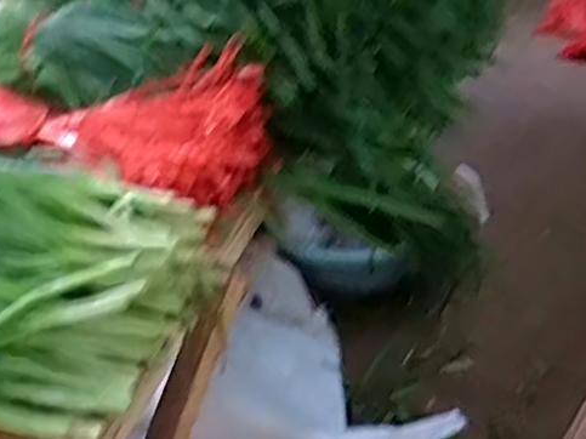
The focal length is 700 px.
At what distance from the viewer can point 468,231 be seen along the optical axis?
1048mm

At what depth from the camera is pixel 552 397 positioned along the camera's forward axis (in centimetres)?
100.8

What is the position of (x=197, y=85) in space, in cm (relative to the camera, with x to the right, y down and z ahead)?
(-7.9, -11.0, 57.7)

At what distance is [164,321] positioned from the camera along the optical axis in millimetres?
393

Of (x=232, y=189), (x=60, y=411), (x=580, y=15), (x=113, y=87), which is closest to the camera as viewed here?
(x=60, y=411)

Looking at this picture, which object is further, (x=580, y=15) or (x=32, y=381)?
(x=580, y=15)

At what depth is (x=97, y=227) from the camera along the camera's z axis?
389 millimetres

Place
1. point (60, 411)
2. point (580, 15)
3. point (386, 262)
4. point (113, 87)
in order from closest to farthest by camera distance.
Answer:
1. point (60, 411)
2. point (113, 87)
3. point (386, 262)
4. point (580, 15)

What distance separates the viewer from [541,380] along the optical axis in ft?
3.327

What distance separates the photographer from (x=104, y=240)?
38.0 centimetres

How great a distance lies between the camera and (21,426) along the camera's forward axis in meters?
0.368

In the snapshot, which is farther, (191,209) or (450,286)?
(450,286)

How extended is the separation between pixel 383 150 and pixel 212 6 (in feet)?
0.614

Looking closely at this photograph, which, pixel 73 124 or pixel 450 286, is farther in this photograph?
pixel 450 286

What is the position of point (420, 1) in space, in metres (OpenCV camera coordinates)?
(0.109, -0.187, 0.609)

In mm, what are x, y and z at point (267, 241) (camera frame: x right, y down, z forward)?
(-36, 32, 992)

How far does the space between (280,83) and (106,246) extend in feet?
0.826

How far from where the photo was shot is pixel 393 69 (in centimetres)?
59.5

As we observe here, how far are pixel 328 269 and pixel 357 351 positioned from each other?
0.541 feet

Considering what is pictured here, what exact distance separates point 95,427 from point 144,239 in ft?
0.332

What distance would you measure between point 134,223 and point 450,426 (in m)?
0.427

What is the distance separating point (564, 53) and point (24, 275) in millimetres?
1397

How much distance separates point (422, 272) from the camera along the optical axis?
3.336 feet
